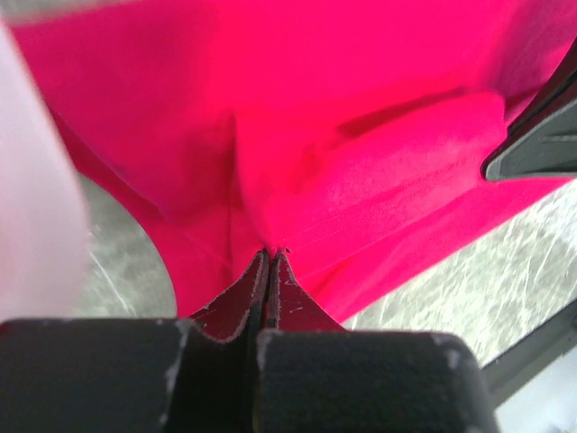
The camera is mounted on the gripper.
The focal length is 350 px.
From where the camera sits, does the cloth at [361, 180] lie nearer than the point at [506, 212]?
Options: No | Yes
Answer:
Yes
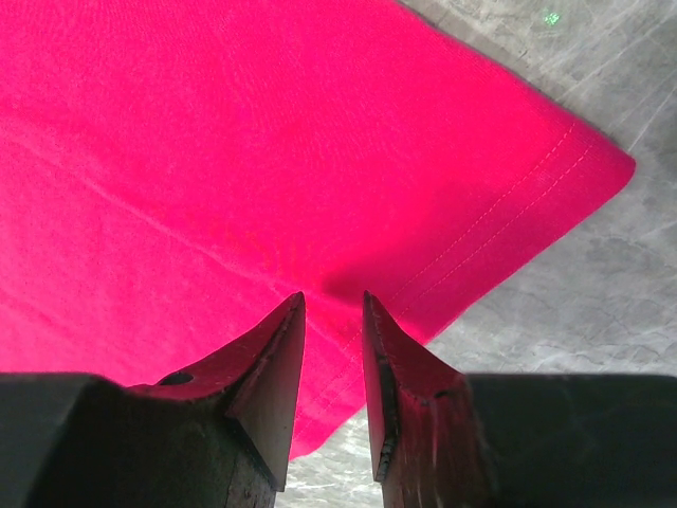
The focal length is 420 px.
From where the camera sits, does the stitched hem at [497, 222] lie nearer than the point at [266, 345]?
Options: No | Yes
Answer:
No
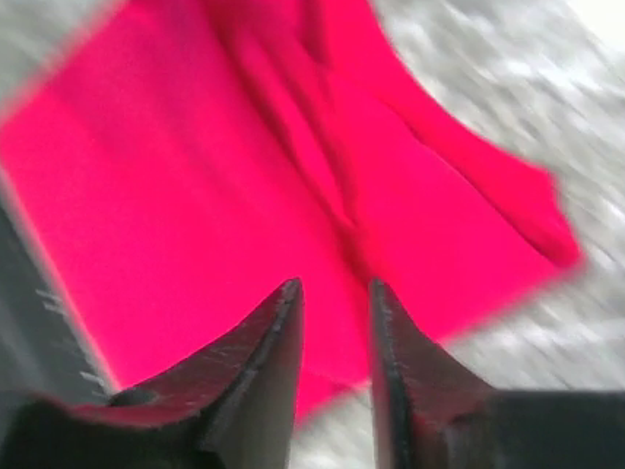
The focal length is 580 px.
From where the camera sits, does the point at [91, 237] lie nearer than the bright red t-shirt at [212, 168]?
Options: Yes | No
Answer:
No
